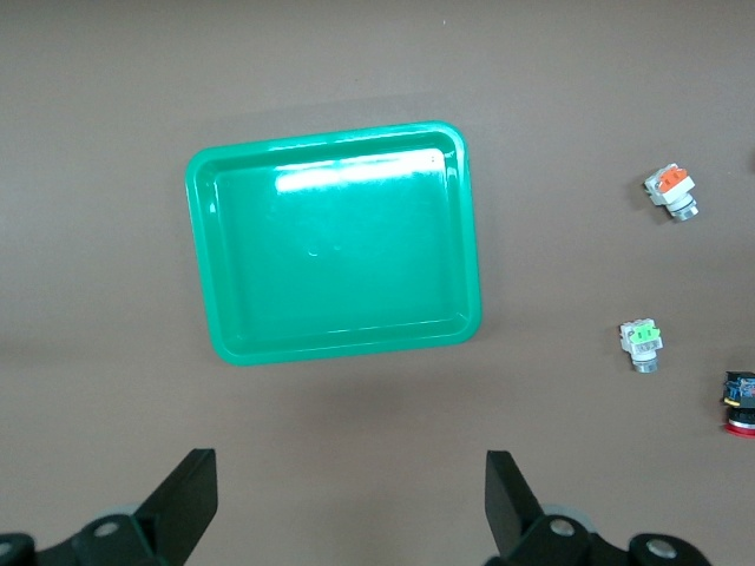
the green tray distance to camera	0.572 metres
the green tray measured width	0.328 metres
